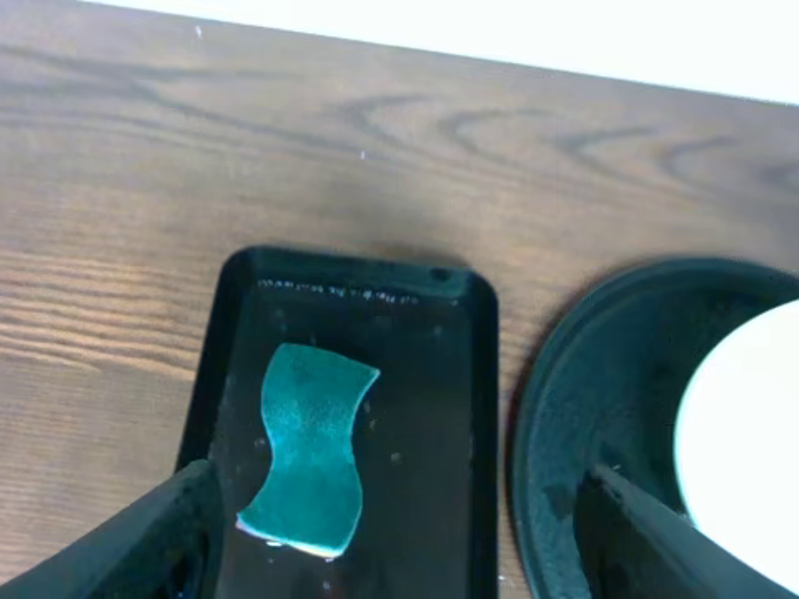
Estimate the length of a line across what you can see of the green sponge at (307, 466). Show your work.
Actual size ~ 11.5 cm
Opposite edges: (292, 547), (330, 351)
Apparent size = sqrt((330 - 292)**2 + (547 - 351)**2) = 200 px
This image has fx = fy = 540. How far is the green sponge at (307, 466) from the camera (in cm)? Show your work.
Distance from the camera = focal length * actual size / apparent size = 540 * 11.5 / 200 = 31.1 cm
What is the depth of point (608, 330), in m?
0.41
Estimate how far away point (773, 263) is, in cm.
45.6
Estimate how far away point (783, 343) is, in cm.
32.8
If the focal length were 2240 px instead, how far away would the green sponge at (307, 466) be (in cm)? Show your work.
Distance from the camera = focal length * actual size / apparent size = 2240 * 11.5 / 200 = 128.8 cm
